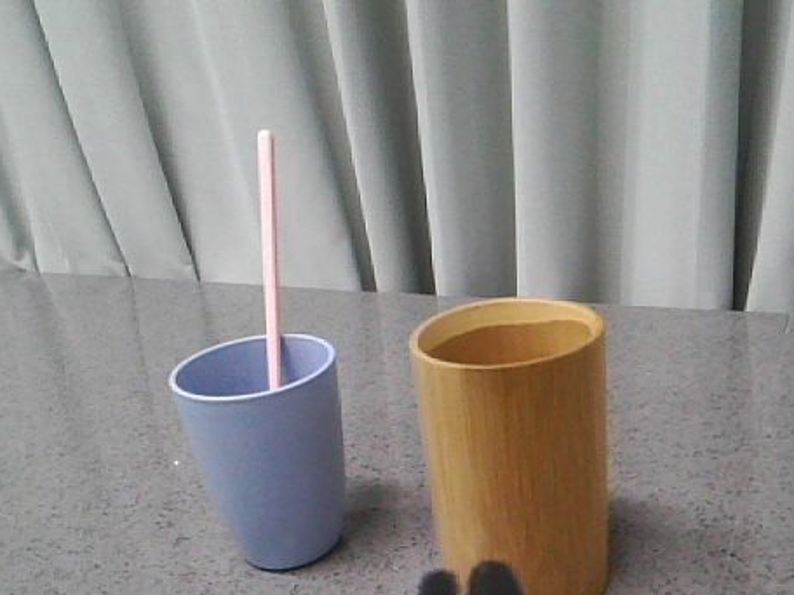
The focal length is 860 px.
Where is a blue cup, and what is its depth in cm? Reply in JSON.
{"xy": [267, 447], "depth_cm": 39.4}
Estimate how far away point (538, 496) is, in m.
0.350
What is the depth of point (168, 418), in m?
0.619
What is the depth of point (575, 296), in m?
0.777
